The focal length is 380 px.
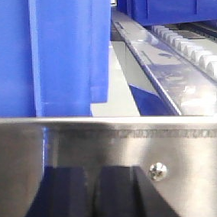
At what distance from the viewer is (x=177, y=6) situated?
0.765m

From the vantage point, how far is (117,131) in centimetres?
19.5

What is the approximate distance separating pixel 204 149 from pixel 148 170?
0.030 m

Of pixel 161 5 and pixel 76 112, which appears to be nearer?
pixel 76 112

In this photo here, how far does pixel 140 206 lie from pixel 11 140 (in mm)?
117

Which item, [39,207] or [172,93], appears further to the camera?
[172,93]

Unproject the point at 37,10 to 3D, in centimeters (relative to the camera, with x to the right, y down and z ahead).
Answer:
(-3.6, -5.0, 19.0)

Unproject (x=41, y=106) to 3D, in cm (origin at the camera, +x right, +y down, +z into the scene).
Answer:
(-3.7, -0.1, 20.6)

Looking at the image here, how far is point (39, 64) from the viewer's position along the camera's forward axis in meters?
0.200

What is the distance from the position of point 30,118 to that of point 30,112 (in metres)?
0.016

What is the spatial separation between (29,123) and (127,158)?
0.053 meters

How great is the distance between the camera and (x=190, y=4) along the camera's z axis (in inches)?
30.38

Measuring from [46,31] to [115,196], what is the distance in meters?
0.122

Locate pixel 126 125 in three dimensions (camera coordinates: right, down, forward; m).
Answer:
(0.009, 0.009, 0.194)

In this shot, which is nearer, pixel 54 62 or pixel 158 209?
pixel 158 209

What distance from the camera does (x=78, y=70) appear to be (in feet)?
0.676

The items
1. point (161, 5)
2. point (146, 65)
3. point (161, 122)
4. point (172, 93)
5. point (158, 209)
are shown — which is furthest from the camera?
point (161, 5)

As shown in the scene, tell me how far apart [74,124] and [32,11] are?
6.1cm

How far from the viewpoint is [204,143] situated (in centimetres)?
19.7

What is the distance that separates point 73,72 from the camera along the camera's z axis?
206 millimetres

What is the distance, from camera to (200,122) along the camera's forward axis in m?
0.196

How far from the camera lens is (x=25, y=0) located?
7.42 inches

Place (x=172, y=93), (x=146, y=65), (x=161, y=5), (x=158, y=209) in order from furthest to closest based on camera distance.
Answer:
(x=161, y=5), (x=146, y=65), (x=172, y=93), (x=158, y=209)
